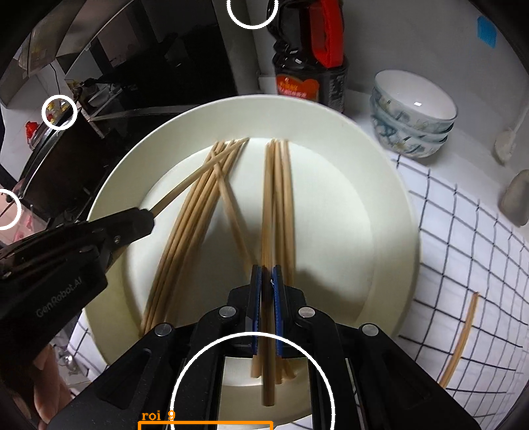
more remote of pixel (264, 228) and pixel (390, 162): Pixel (264, 228)
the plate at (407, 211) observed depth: 4.4 inches
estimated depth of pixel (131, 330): 5.7 inches
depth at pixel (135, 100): 15.3 inches
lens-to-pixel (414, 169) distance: 7.9 inches
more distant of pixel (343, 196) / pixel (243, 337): Pixel (343, 196)
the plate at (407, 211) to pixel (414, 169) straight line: 5.7 inches
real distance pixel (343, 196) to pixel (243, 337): 6.3 inches
